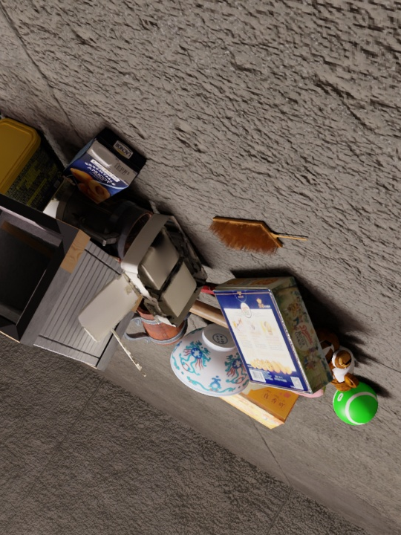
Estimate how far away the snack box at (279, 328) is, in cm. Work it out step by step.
Edge pixels: (251, 277), (298, 393)
Real span: about 16.1 cm
Apparent span = sqrt((298 - 251)^2 + (393 - 277)^2) = 125 px
Focal length: about 680 px
Depth = focal length * real span / apparent span = 680 * 16.1 / 125 = 87.6 cm
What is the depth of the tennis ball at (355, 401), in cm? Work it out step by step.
Edge pixels: (332, 403), (378, 403)
Real span: about 6.9 cm
Apparent span = 378 - 332 = 46 px
Depth = focal length * real span / apparent span = 680 * 6.9 / 46 = 102.0 cm
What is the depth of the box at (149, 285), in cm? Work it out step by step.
Edge pixels: (176, 219), (92, 341)
Real span: about 19.5 cm
Apparent span = sqrt((176 - 92)^2 + (341 - 219)^2) = 148 px
Depth = focal length * real span / apparent span = 680 * 19.5 / 148 = 89.6 cm
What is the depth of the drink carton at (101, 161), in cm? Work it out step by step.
Edge pixels: (126, 142), (83, 192)
Real span: about 7.8 cm
Apparent span = sqrt((126 - 83)^2 + (192 - 142)^2) = 66 px
Depth = focal length * real span / apparent span = 680 * 7.8 / 66 = 80.4 cm
